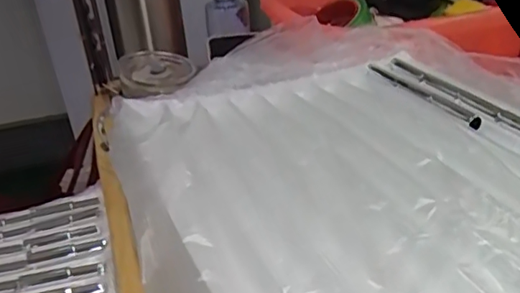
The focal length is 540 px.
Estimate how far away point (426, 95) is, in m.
0.508
